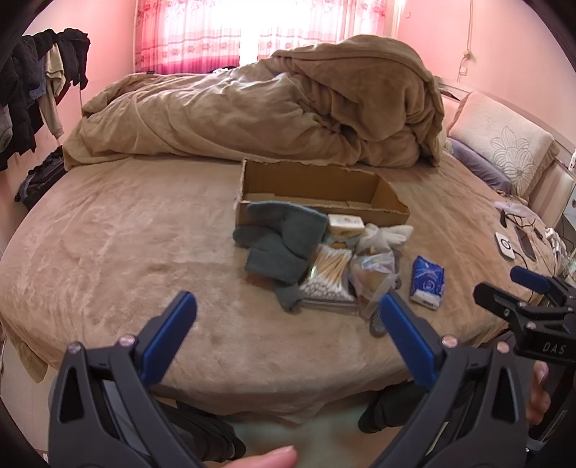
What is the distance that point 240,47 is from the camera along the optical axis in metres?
1.87

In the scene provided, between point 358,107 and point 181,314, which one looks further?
point 358,107

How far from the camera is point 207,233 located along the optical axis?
1.009ft

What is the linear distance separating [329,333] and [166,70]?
10.094 feet

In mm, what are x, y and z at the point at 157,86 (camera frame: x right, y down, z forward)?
(-434, -494, 528)

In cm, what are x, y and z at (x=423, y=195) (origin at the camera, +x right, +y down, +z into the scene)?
(36.5, -9.9, 50.1)

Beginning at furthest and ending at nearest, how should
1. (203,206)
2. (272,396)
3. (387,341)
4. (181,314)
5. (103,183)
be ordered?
(103,183), (203,206), (387,341), (272,396), (181,314)

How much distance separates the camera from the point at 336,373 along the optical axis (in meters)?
0.20

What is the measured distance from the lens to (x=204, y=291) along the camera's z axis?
24.3 cm

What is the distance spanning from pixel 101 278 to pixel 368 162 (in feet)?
2.17

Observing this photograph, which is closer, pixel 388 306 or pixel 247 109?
pixel 388 306

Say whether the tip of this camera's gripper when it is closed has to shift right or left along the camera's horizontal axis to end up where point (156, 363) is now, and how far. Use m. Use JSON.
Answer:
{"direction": "left", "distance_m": 0.050}

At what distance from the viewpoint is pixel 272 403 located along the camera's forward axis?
0.669 ft

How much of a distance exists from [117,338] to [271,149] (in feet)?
1.55

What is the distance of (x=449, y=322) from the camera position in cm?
24.2

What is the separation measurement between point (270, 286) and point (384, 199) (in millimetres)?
255

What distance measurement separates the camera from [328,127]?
52.1 cm

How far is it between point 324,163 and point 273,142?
14.0cm

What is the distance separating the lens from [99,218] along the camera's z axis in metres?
0.30

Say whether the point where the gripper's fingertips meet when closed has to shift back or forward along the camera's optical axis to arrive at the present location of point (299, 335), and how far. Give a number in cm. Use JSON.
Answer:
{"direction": "forward", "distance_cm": 9.6}

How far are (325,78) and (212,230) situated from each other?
41.6 cm

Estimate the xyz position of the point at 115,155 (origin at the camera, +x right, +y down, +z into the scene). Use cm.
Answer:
(-51.3, -23.1, 48.7)

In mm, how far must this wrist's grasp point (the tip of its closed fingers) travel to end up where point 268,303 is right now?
127

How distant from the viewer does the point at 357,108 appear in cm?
46.0

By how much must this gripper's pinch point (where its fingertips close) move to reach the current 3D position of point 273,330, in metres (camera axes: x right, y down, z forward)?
(-0.014, 0.073, 0.096)

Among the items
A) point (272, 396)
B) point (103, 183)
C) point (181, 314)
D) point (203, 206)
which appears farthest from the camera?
point (103, 183)

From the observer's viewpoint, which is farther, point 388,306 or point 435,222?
point 435,222
